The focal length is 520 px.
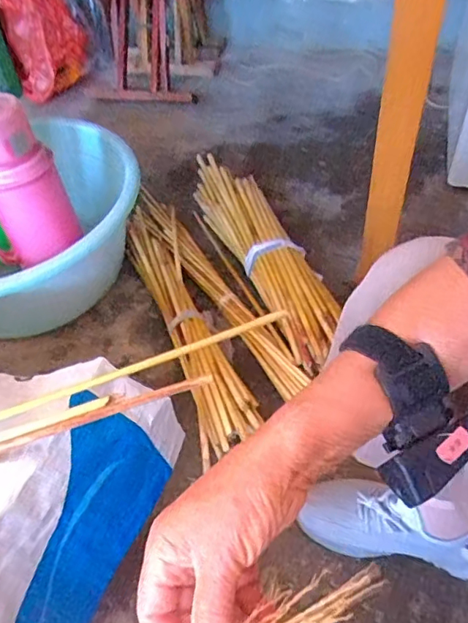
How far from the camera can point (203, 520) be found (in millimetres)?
265

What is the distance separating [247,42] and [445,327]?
137.4cm

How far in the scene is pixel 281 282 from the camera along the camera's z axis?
832 mm

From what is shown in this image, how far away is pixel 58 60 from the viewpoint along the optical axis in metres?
1.35

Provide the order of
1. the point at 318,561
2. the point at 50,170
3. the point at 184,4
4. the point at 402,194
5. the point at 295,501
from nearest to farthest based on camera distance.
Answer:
the point at 295,501 → the point at 318,561 → the point at 50,170 → the point at 402,194 → the point at 184,4

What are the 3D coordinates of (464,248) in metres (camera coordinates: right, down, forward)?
(0.139, -0.038, 0.313)

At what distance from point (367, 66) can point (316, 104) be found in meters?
0.17

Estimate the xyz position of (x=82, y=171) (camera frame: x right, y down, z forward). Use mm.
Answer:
(-298, -277, 1013)

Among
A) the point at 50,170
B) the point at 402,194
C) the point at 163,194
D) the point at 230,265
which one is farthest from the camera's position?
the point at 163,194

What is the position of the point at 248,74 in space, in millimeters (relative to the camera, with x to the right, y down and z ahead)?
(39, -617, 1337)

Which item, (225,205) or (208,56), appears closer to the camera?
(225,205)

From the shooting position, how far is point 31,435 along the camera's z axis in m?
0.45

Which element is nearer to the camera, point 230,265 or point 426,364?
point 426,364

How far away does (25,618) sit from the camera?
46.1cm

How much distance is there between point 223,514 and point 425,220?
2.764ft

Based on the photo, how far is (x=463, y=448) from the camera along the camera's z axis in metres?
0.30

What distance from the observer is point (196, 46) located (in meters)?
1.42

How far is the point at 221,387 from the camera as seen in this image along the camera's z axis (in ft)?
2.42

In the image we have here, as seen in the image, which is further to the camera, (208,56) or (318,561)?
(208,56)

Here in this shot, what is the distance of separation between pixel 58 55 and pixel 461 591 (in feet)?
4.73

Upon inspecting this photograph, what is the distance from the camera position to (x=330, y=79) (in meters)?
1.27

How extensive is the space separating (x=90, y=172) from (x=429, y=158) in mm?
694

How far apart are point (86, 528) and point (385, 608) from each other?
35.1 cm
